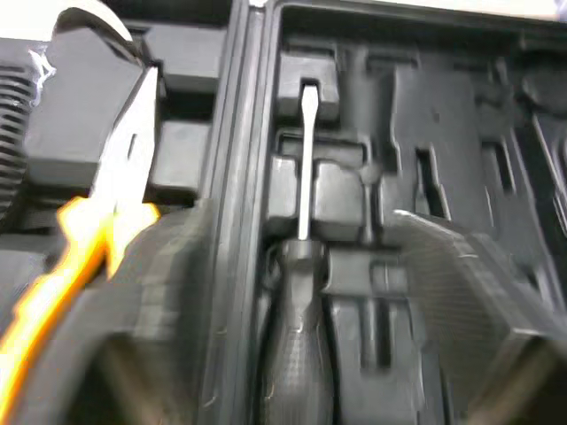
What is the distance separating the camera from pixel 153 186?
13.3 centimetres

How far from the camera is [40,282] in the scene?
0.114 m

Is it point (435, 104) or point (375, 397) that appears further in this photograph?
point (435, 104)

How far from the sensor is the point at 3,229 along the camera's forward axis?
12.7 cm

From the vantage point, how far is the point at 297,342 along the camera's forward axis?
0.365 ft

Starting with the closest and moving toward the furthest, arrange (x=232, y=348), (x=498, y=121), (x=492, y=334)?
(x=492, y=334), (x=232, y=348), (x=498, y=121)

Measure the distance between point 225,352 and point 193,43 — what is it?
0.135 m

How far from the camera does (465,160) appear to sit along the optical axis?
0.150 metres

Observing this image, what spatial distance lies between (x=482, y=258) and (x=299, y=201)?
78mm

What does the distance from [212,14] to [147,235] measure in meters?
0.157

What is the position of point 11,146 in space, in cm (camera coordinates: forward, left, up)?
(13.5, 10.8, 2.6)

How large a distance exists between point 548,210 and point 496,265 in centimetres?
10.6

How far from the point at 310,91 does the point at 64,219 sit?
4.47 inches

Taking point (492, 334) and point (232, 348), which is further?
point (232, 348)

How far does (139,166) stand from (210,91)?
48 mm

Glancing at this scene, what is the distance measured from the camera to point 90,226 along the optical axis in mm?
124

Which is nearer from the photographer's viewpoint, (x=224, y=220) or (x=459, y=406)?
(x=459, y=406)

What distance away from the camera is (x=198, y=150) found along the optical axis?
14.1cm

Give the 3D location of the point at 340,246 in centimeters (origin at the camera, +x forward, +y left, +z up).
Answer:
(13.5, -2.2, -1.4)

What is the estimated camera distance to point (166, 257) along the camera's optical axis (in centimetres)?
6.4

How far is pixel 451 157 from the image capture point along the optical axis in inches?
5.91

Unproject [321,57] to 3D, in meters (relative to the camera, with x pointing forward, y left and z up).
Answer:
(0.165, -0.018, 0.074)

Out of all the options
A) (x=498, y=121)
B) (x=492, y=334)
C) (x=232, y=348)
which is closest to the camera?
(x=492, y=334)
